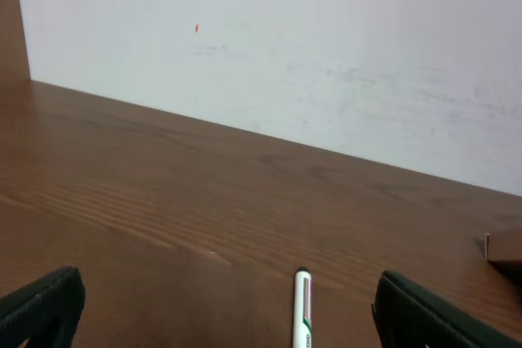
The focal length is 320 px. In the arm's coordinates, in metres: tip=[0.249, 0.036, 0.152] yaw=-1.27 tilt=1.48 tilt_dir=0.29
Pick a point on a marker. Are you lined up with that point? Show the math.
Marker: pixel (303, 328)
Where the gripper would land if lowered vertically: below the image
Gap right in the image: about 0.090 m
Gap up in the image: about 0.092 m
Image right, in the arm's axes = (cos(yaw), sin(yaw)) = (cos(-1.27), sin(-1.27)) = (0.296, -0.955)
Image up, in the arm's axes = (-sin(yaw), cos(yaw)) = (0.955, 0.296)
Move = gap right * image right + gap up * image up = 0.090 * (0.296, -0.955) + 0.092 * (0.955, 0.296) = (0.114, -0.059) m
New position = tip + move = (0.249, 0.036) + (0.114, -0.059) = (0.363, -0.023) m
Length of the move = sqrt(0.114^2 + (-0.059)^2) = 0.128 m
Lined up (within 0.02 m)? 0.128 >= 0.02, so no
